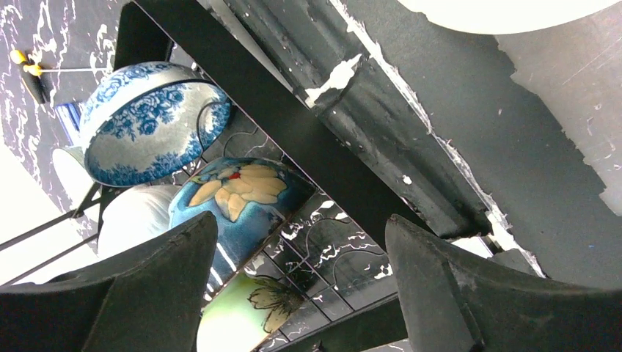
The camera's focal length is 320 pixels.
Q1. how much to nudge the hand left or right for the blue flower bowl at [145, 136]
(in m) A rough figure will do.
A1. The side offset from the fingertips to the blue flower bowl at [145, 136] works out to 0.14 metres to the left.

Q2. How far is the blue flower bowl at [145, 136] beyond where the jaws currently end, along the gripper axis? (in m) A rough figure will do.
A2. Counting only the direction the gripper points, the blue flower bowl at [145, 136] is ahead of the jaw tips by 0.12 metres.

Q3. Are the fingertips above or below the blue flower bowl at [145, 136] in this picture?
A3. The fingertips appear below the blue flower bowl at [145, 136] in the picture.

